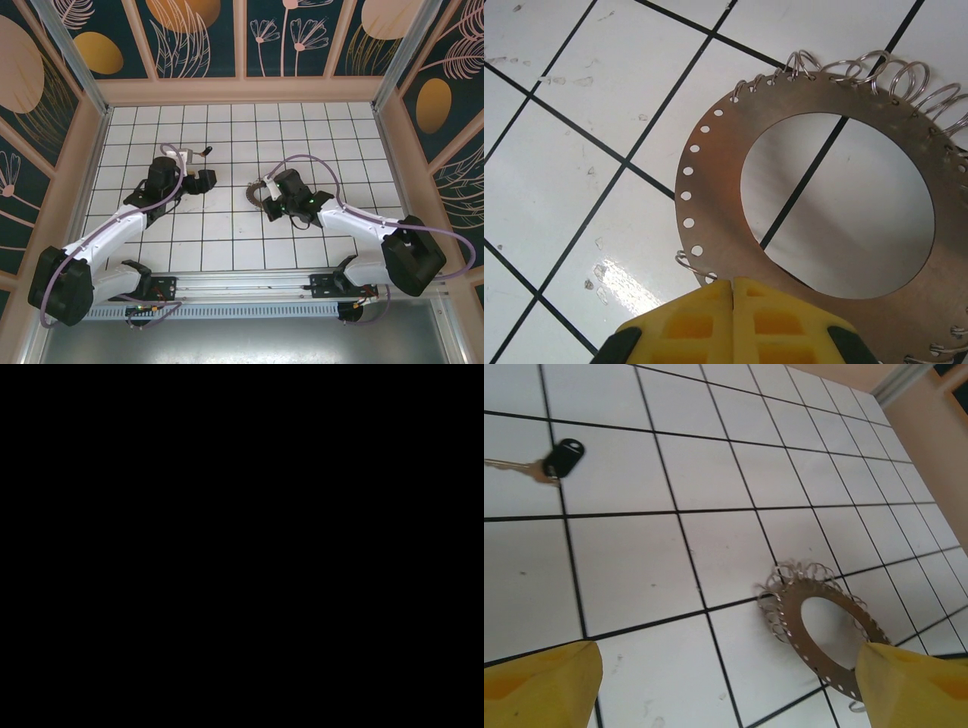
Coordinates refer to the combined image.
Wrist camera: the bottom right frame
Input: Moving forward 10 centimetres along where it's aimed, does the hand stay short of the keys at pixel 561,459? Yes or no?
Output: Yes
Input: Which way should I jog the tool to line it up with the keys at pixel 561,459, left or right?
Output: Should be left.
